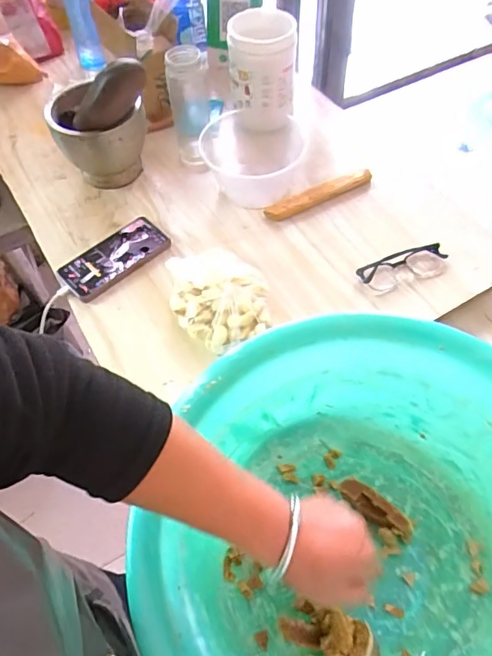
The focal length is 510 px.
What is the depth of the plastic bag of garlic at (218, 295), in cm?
68.8
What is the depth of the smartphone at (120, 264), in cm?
75.9
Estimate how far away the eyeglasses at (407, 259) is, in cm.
72.8
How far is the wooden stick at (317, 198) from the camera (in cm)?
81.6
